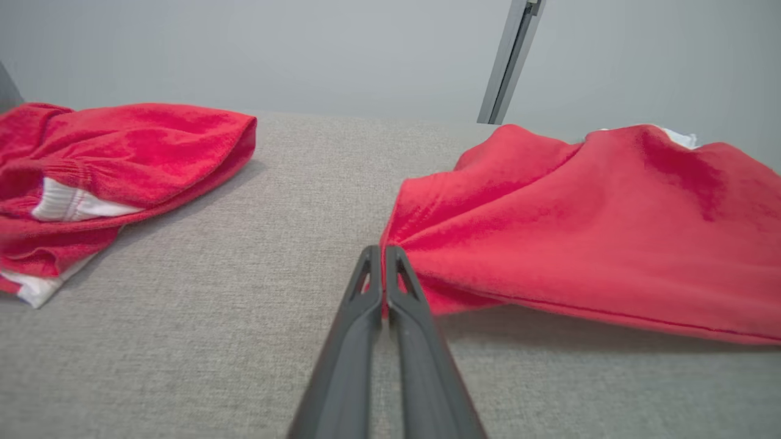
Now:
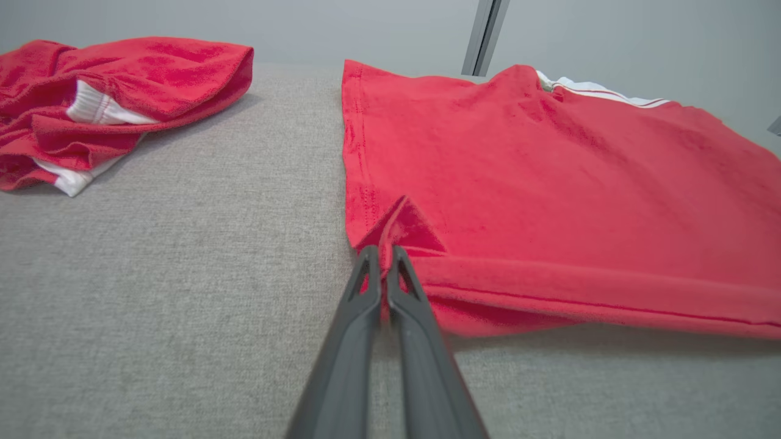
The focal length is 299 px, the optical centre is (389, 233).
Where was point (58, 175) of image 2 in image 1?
[22, 285]
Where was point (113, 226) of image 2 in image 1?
[75, 356]
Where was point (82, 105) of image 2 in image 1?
[49, 205]
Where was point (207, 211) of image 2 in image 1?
[185, 337]
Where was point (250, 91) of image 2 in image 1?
[254, 157]
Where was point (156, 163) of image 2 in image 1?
[136, 261]
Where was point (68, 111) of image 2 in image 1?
[34, 211]
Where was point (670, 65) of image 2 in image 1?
[699, 105]
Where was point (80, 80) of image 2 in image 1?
[47, 177]
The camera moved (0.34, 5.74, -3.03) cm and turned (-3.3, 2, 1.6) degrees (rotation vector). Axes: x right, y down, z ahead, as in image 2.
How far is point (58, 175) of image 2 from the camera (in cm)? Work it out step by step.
In image 1: (22, 285)
Lens distortion: too large to triangulate
Estimated depth ~ 16.4 cm
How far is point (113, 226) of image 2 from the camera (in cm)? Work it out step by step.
In image 1: (75, 356)
Lens distortion: too large to triangulate
Estimated depth ~ 15.7 cm
